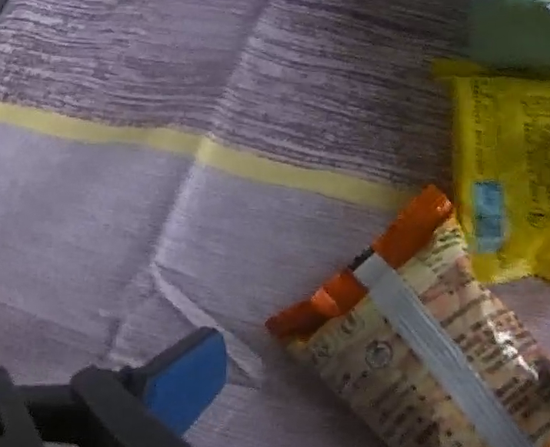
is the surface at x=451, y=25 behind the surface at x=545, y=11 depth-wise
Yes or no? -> Yes.
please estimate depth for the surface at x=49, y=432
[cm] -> 8.8 centimetres.
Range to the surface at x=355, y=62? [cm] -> 23.3 centimetres.
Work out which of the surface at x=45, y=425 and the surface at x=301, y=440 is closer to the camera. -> The surface at x=45, y=425.
